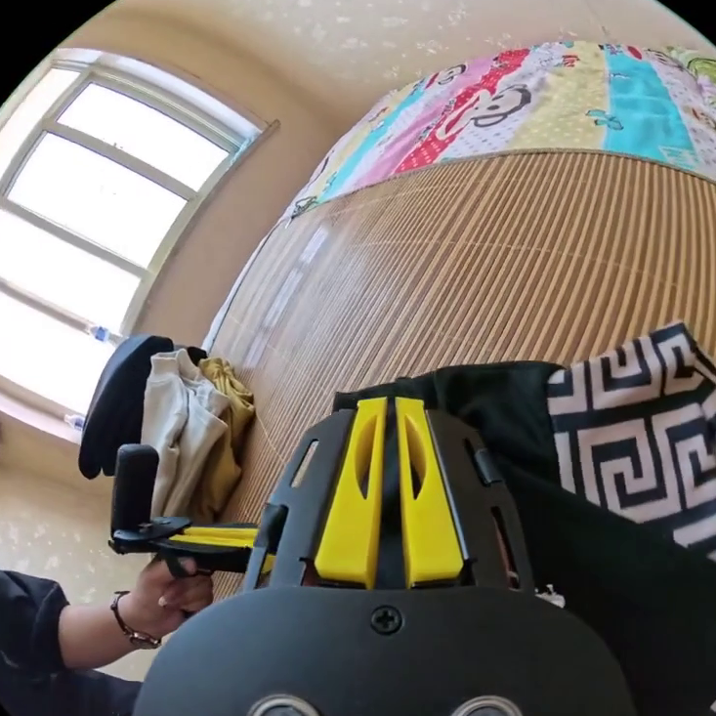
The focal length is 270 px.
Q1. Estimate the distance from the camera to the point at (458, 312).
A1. The estimated depth of the point at (458, 312) from the camera is 21.9 cm.

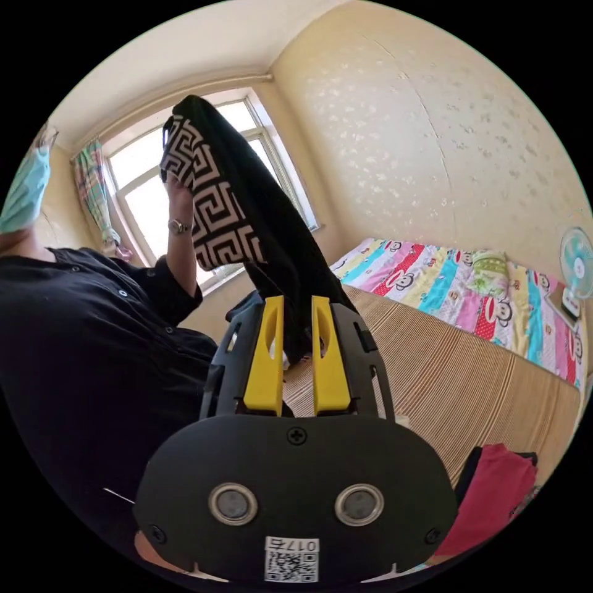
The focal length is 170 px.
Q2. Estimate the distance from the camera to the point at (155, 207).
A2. The estimated depth of the point at (155, 207) from the camera is 130.9 cm.

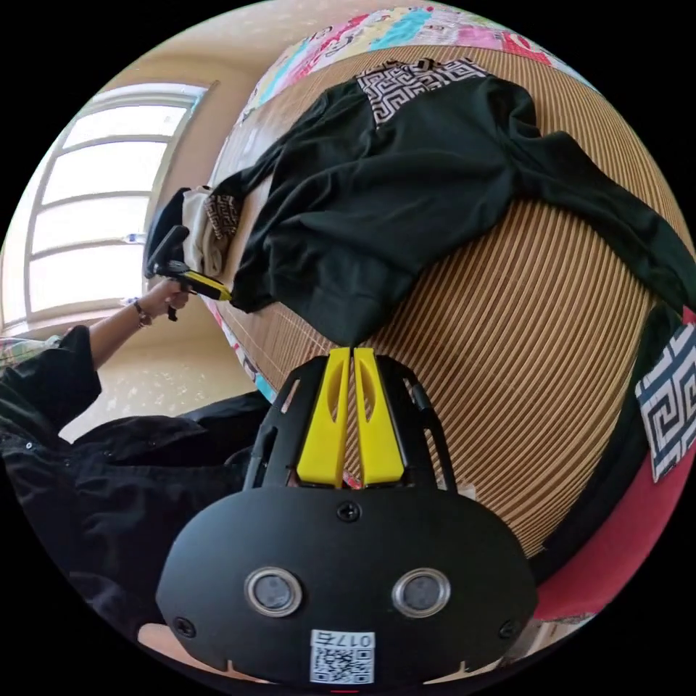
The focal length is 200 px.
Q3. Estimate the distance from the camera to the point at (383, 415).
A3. The estimated depth of the point at (383, 415) from the camera is 8.0 cm.

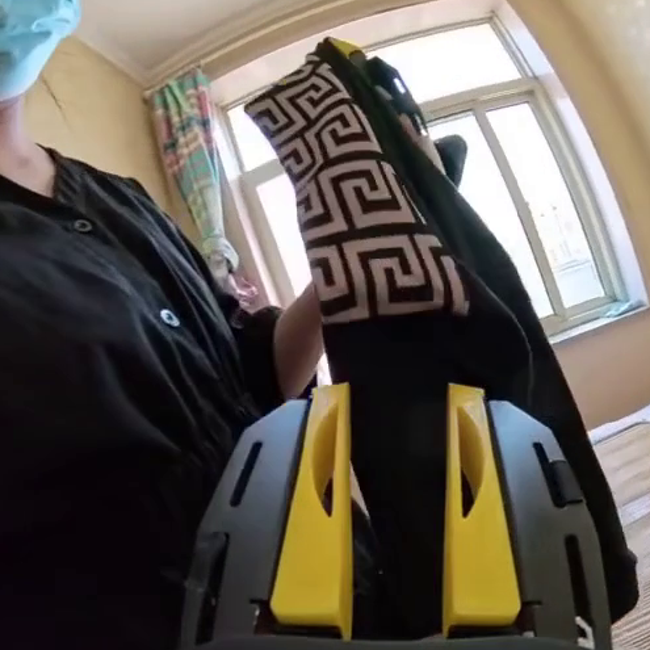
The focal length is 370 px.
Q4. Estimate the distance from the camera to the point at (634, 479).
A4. The estimated depth of the point at (634, 479) from the camera is 69.7 cm.

